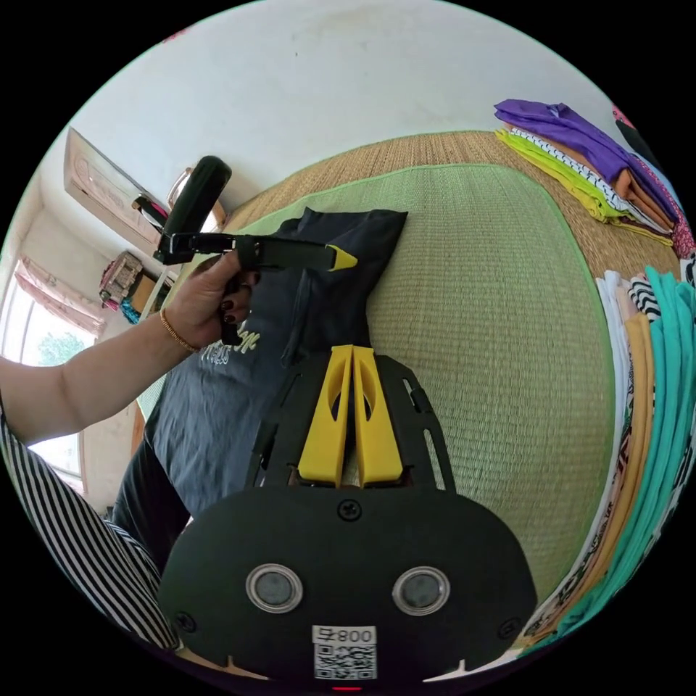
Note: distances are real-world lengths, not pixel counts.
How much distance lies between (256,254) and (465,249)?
0.709ft

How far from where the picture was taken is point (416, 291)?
198 mm

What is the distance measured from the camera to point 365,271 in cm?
22.4

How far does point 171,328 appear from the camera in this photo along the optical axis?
0.156 m

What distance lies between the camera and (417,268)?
207mm

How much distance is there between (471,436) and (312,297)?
23.3cm

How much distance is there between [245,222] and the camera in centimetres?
56.3

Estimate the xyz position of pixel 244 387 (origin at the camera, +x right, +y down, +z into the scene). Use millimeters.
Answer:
(-147, 48, 259)

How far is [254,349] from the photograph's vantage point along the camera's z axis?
27.7cm

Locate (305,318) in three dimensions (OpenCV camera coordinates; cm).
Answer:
(-5.6, -4.3, 25.0)

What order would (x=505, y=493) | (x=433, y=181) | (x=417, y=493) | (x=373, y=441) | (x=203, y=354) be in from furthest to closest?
(x=203, y=354) > (x=433, y=181) > (x=505, y=493) > (x=373, y=441) > (x=417, y=493)

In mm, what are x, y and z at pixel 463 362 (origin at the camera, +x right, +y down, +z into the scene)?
(96, 8, 156)

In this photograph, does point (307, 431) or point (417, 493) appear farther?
point (307, 431)

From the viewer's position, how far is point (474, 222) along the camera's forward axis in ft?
0.641

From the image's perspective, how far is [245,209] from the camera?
65.0cm

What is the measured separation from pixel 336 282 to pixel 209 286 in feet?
0.469

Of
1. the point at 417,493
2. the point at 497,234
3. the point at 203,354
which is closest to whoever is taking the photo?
the point at 417,493

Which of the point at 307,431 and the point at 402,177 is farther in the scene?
the point at 402,177

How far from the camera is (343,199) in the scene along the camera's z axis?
0.338 metres

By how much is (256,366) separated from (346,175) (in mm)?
480

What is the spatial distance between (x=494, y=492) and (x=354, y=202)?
448mm

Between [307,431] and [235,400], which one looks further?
[235,400]

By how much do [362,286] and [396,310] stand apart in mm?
48
